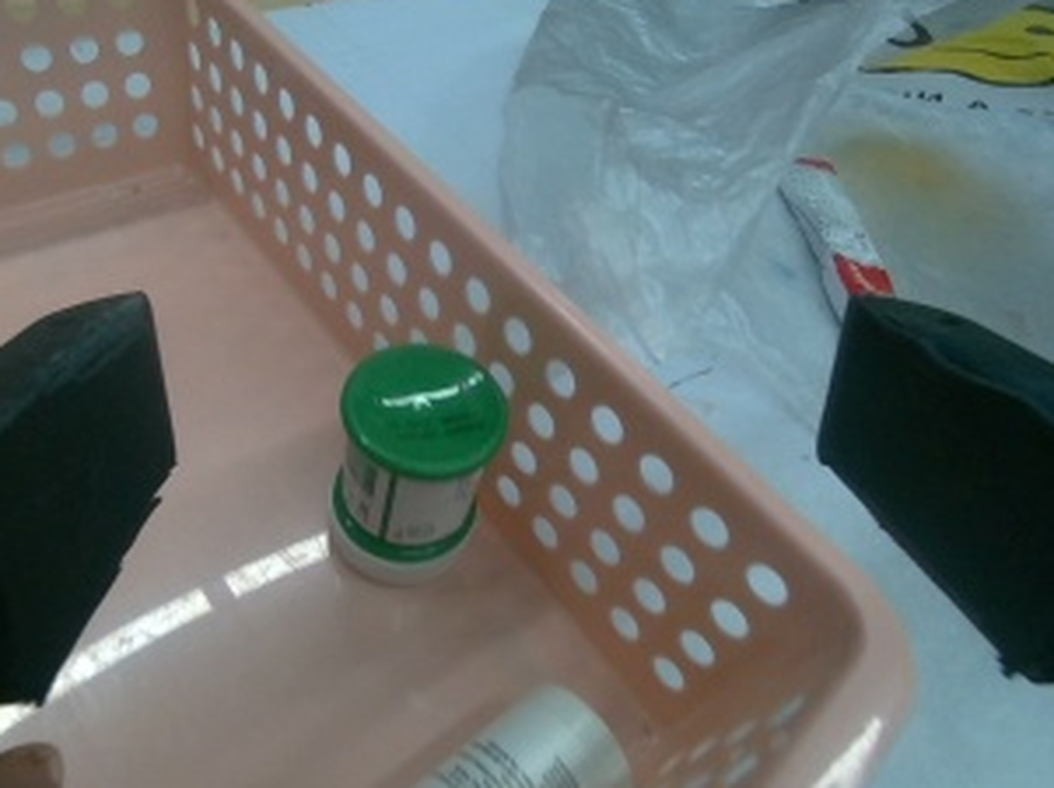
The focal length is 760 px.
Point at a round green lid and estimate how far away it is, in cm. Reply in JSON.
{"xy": [425, 411], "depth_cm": 17.7}
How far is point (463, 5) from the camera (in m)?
0.420
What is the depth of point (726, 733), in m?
0.152
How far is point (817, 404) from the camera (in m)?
0.274
